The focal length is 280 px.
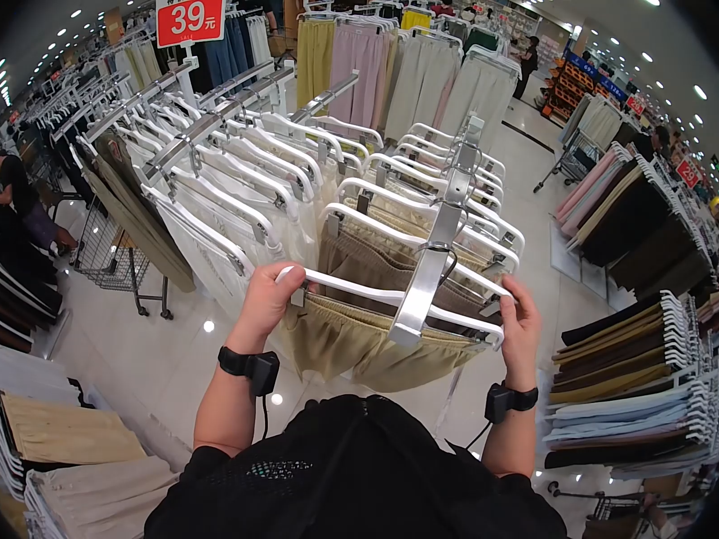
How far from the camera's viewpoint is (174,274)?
1123 millimetres

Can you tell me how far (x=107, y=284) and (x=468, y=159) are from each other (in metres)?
1.637

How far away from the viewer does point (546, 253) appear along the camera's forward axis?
2.052 metres

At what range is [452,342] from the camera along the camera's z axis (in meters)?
0.411

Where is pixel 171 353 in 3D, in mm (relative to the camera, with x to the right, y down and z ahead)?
(-1220, 538, 1429)

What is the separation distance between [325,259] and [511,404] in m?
0.438

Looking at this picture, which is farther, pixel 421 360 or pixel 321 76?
pixel 321 76

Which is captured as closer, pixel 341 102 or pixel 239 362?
pixel 239 362

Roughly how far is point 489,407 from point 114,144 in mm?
1337

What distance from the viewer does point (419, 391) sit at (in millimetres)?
1576

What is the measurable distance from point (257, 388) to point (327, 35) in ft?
7.049

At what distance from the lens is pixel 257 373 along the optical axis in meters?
0.350

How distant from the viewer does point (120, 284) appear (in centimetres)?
102.4

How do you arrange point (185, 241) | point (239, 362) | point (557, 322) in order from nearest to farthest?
1. point (239, 362)
2. point (185, 241)
3. point (557, 322)

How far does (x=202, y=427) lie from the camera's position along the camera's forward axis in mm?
331

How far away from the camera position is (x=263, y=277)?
14.29 inches

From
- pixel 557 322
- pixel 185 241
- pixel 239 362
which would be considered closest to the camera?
pixel 239 362

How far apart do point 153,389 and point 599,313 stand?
3577 millimetres

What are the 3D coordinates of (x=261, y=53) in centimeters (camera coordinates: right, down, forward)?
(-99.7, -227.0, 208.4)

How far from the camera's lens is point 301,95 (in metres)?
1.976

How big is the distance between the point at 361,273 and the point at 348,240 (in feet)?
0.270

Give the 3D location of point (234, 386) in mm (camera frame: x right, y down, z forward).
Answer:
(-184, 173, 352)
